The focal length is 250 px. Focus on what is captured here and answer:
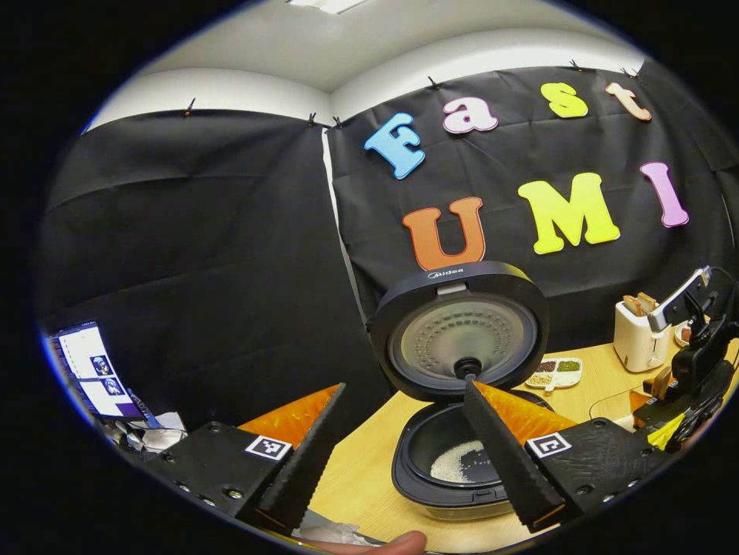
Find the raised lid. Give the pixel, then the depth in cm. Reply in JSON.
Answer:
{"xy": [457, 327], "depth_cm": 26.6}

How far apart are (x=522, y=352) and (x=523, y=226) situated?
58.6 cm

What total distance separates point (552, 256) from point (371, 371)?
896mm

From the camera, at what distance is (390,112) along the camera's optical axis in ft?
3.023

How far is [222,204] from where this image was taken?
0.699 metres

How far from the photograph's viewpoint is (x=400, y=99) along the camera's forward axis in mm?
886

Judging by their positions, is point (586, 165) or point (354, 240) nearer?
point (586, 165)

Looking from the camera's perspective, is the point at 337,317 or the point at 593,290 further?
the point at 337,317

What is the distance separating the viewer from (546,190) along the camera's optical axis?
594mm

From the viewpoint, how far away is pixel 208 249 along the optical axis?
0.664 m

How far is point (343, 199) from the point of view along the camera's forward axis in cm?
105.2

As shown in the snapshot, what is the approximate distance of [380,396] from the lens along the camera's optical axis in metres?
1.027

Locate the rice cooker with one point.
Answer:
[453,455]

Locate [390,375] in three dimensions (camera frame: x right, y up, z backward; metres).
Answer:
(0.025, -0.150, -0.310)

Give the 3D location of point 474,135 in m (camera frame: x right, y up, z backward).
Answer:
(0.374, 0.629, -0.733)

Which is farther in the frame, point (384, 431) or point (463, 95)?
point (463, 95)

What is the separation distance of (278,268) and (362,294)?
384 millimetres

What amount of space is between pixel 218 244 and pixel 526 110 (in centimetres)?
123.9

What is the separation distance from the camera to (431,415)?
28.4 centimetres
